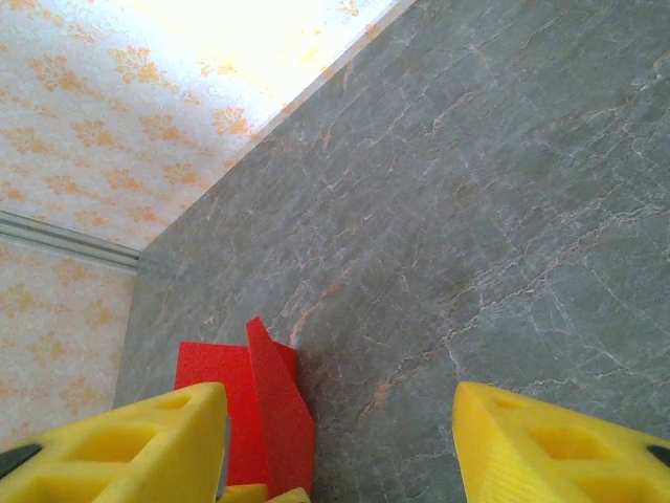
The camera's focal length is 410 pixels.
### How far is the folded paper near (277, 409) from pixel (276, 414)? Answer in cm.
about 0.4 cm

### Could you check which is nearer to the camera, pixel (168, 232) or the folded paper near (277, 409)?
the folded paper near (277, 409)

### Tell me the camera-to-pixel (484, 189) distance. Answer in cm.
about 27.3 cm

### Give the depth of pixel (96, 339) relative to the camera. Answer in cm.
about 72.6 cm

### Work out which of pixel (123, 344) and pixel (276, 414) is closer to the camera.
pixel (276, 414)

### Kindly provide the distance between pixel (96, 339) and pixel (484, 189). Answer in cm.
about 72.6 cm

